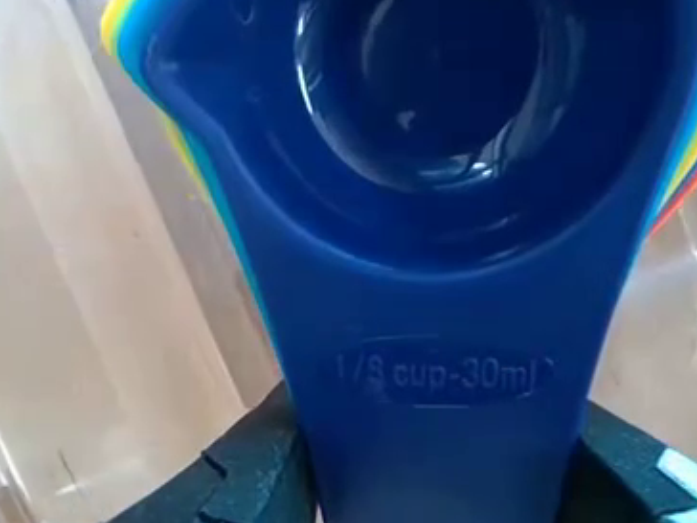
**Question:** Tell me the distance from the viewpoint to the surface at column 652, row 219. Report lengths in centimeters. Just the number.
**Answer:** 6.7

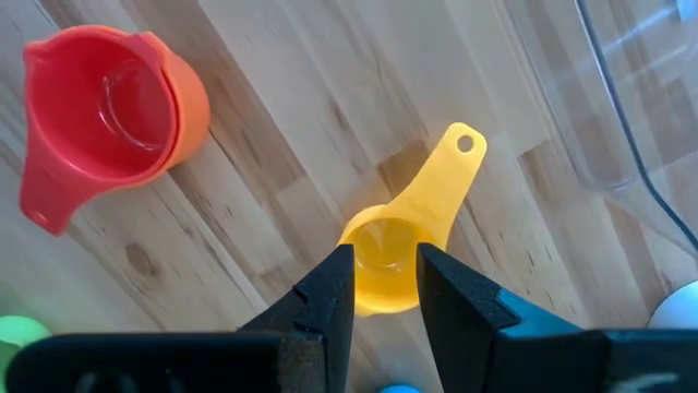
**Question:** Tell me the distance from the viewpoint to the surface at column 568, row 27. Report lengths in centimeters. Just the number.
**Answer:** 22.4

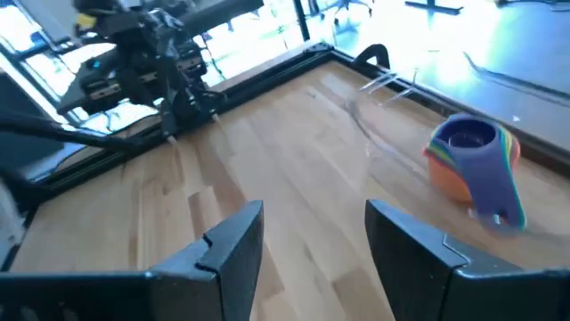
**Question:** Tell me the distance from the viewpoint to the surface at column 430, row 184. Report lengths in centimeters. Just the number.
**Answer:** 35.6

